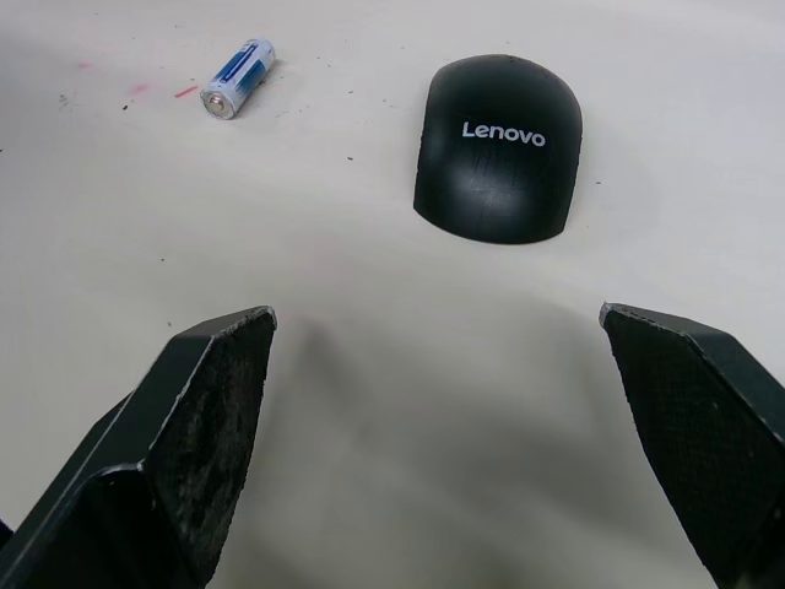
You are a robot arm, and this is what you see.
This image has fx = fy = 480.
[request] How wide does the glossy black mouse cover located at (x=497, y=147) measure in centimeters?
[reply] 5.0
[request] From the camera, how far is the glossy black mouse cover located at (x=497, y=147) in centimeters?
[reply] 14.2
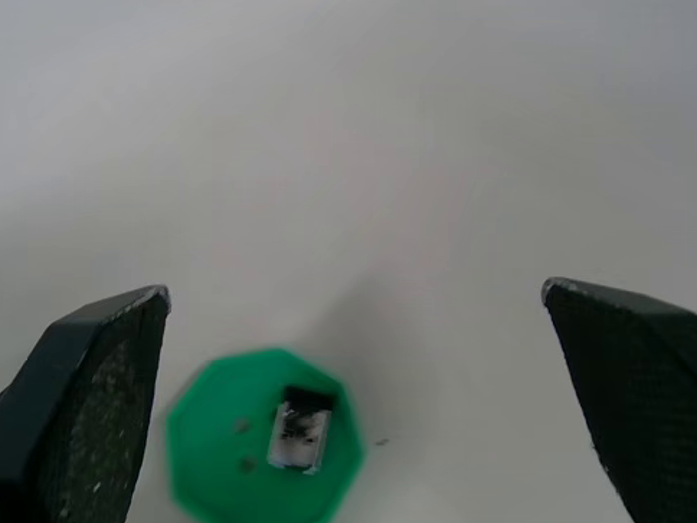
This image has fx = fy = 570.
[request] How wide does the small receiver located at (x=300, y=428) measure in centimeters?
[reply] 1.3
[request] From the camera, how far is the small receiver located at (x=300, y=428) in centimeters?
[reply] 13.7
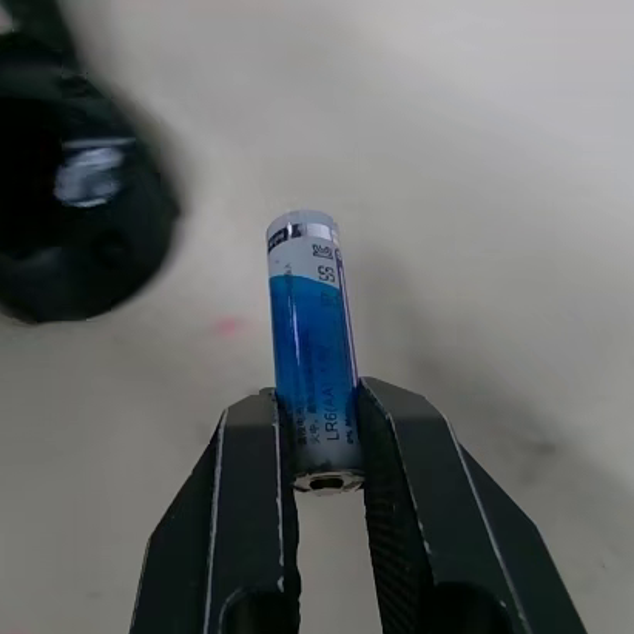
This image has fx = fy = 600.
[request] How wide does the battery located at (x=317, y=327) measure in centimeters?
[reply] 1.3
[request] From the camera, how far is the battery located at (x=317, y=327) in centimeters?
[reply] 9.7
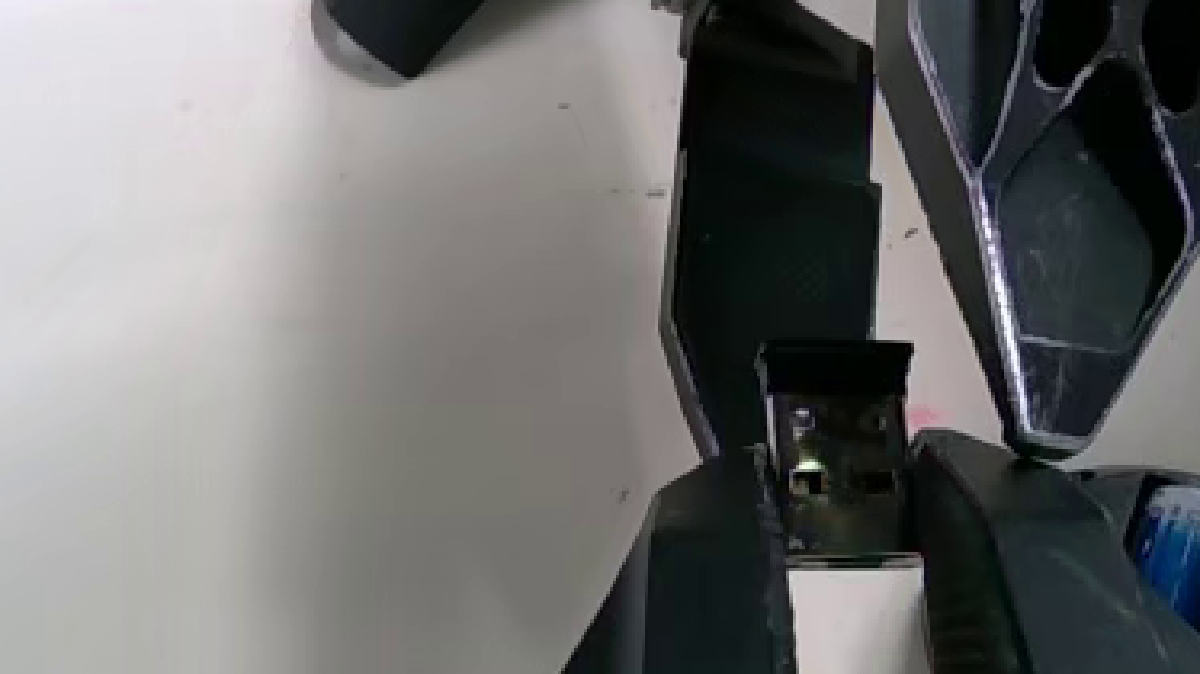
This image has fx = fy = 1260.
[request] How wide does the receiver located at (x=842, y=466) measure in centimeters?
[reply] 1.0
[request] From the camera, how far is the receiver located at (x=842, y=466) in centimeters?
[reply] 9.6
